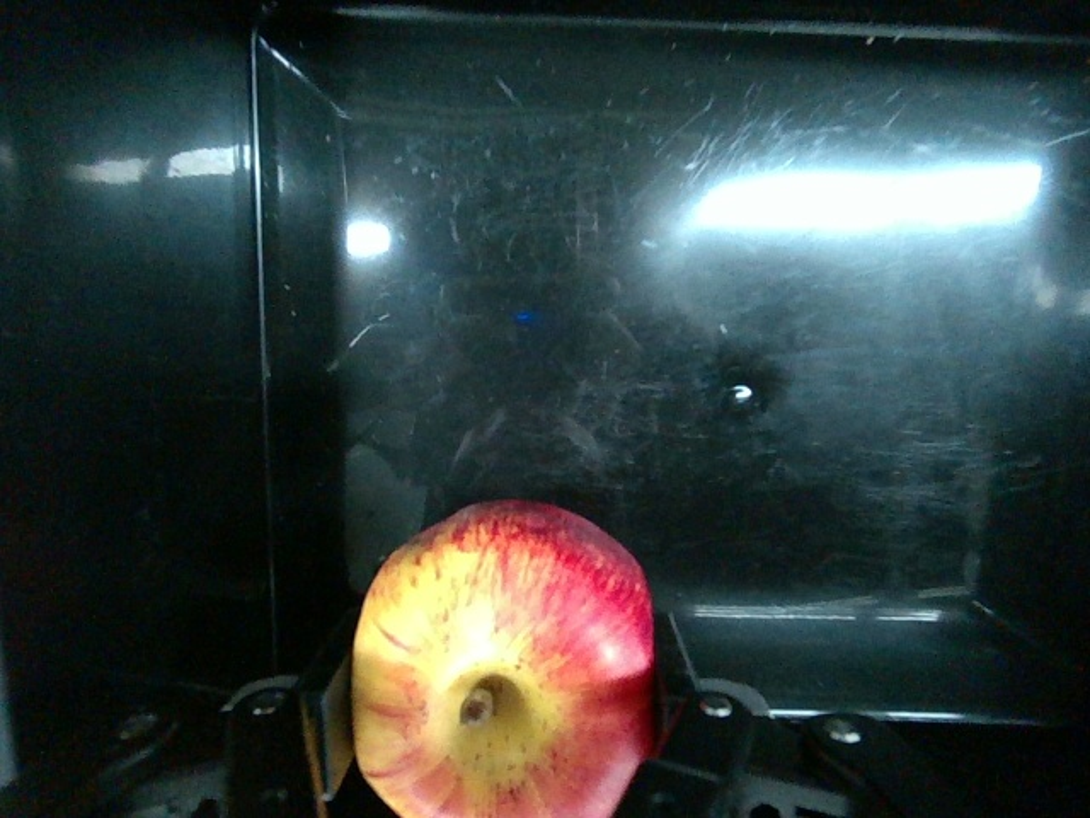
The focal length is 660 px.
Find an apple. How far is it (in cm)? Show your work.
Pixel: (503, 667)
Edge pixels: (353, 659), (653, 659)
Size in pixels = 653 - 353 = 300 px
Real size ≈ 5.8 cm
Distance from the camera = focal length · real size / size in pixels = 660 · 5.8 / 300 = 12.8 cm
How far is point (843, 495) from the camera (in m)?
0.212
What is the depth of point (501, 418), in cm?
20.8
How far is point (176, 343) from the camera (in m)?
0.161
